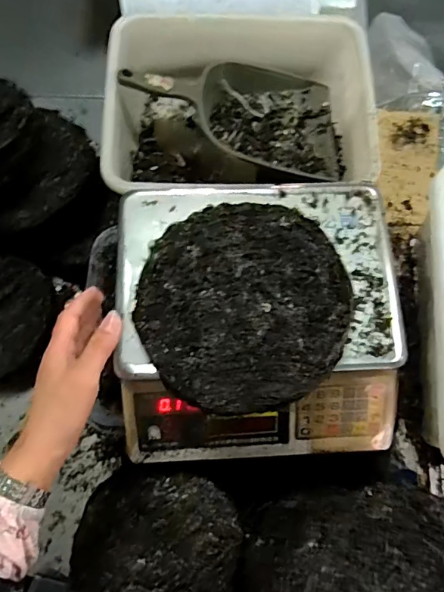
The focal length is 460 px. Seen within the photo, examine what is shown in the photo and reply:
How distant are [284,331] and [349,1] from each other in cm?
66.1

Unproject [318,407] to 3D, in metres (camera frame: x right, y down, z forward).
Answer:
(0.116, 0.134, 0.545)

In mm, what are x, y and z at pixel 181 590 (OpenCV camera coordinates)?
(-51, 367, 570)

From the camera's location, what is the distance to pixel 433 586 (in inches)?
15.66

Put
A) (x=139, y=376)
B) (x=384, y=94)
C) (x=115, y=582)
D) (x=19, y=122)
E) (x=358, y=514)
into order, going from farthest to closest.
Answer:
(x=384, y=94) → (x=19, y=122) → (x=115, y=582) → (x=139, y=376) → (x=358, y=514)

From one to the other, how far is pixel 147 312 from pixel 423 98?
24.21 inches

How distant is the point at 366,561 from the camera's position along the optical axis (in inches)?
15.79

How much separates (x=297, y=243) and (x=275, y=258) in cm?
2.8

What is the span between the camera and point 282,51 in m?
0.771

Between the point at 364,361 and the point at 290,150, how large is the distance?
0.394m

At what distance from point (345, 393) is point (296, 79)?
0.572m

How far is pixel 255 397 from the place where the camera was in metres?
0.424

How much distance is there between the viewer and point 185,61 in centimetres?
76.8

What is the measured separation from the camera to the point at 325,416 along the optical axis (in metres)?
0.548

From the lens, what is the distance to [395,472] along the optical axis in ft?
2.117

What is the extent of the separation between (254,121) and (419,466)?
0.589 m

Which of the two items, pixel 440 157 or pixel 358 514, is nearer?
pixel 358 514

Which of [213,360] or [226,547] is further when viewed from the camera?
[226,547]

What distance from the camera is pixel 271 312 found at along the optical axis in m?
0.448

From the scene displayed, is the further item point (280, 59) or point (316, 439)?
point (280, 59)

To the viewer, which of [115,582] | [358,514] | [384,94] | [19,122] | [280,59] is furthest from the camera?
[384,94]

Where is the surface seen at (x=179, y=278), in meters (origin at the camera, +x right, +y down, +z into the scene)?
(-0.042, -0.017, 0.461)

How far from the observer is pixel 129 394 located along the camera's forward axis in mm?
528
